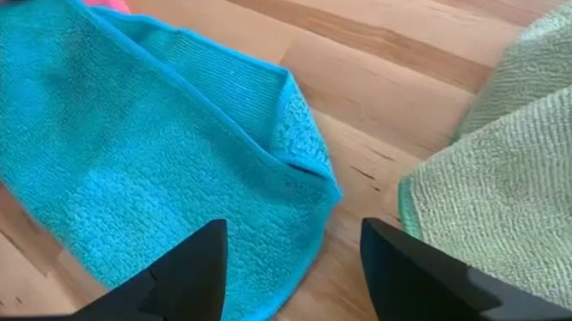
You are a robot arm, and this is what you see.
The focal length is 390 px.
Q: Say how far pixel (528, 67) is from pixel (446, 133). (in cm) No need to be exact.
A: approx. 5 cm
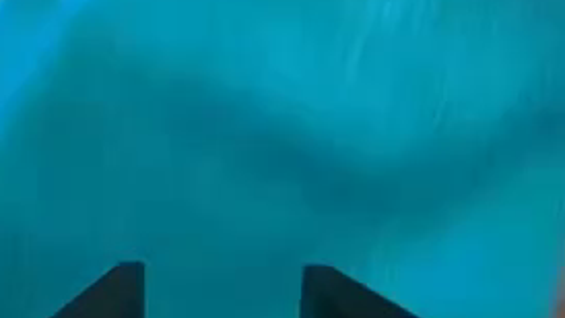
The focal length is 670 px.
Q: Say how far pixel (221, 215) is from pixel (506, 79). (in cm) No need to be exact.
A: approx. 9 cm
